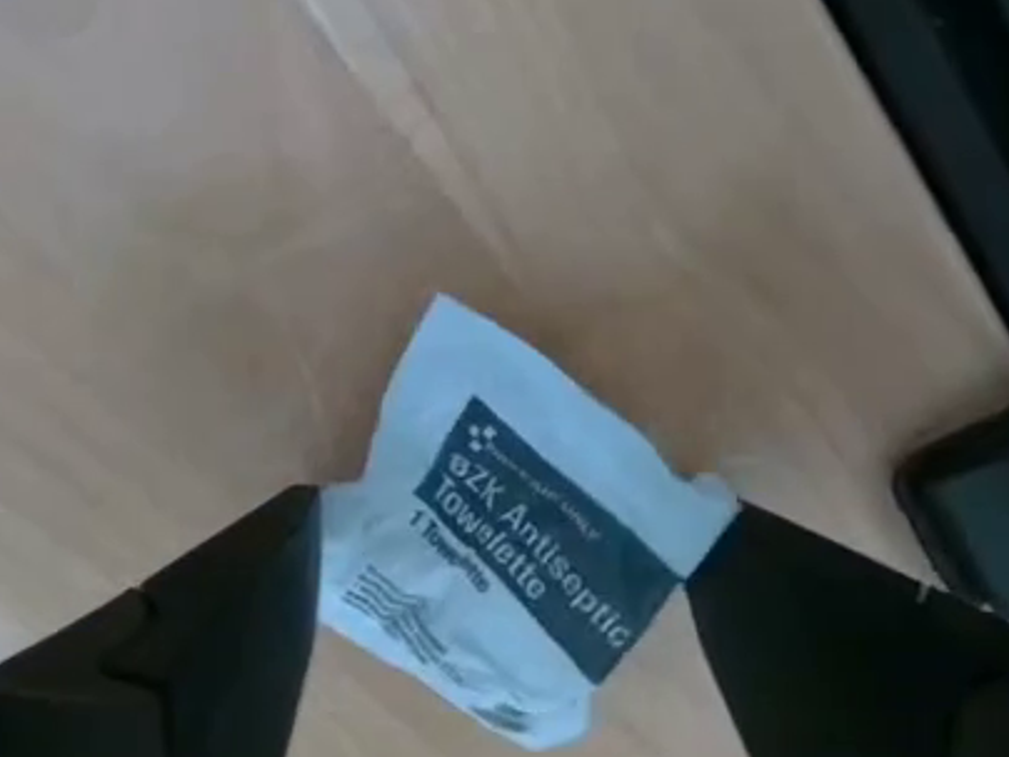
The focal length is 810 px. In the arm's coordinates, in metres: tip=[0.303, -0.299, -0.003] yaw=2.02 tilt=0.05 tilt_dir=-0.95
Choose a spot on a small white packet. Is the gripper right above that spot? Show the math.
Small white packet: at (520, 533)
Spot straight below the gripper: (498, 510)
Gap right in the picture ~ 0.003 m
Gap up in the picture ~ 0.005 m, after correcting for the viewing angle (in raw pixels, the point is below the landing spot)
Picture right, in the arm's axes = (cos(yaw), sin(yaw)) = (cos(2.02), sin(2.02)) = (-0.434, 0.901)
Picture up, in the arm's axes = (-sin(yaw), cos(yaw)) = (-0.901, -0.434)
Move = gap right * picture right + gap up * picture up = 0.003 * (-0.434, 0.901) + 0.005 * (-0.901, -0.434) = (-0.006, 0.001) m
New position = tip + move = (0.303, -0.299) + (-0.006, 0.001) = (0.297, -0.298) m
Length of the move = sqrt((-0.006)**2 + 0.001**2) = 0.006 m
Lined up (within 0.02 m)? 0.006 < 0.02, so yes
